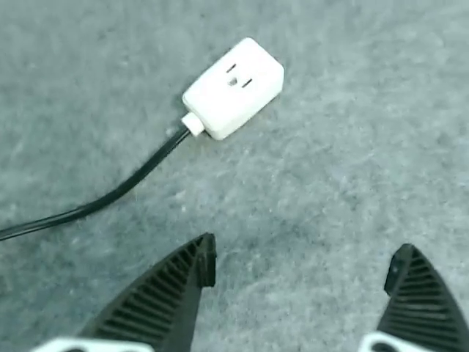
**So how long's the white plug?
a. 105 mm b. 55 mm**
b

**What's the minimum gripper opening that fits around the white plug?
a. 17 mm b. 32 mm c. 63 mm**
b

